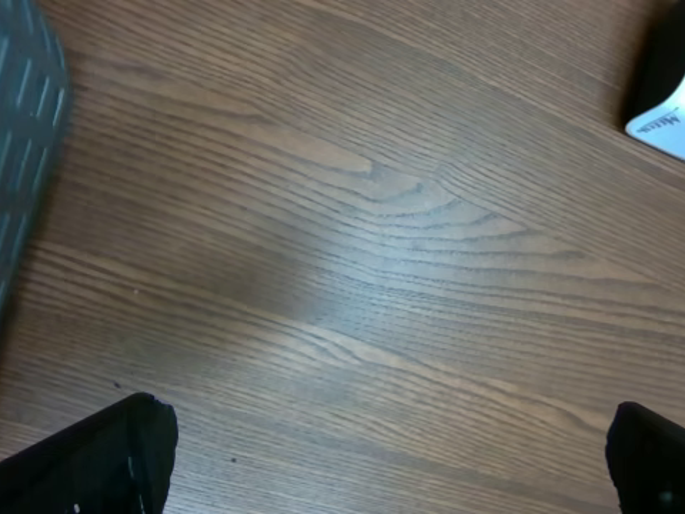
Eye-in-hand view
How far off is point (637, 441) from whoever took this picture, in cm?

About 8.0 centimetres.

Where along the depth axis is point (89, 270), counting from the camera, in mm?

The camera is 304 millimetres from point (89, 270).

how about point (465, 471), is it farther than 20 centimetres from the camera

yep

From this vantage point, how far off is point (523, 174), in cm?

34.4 centimetres.

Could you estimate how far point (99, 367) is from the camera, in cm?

Around 30.8 centimetres.

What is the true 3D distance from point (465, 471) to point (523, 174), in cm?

approx 23.3 centimetres

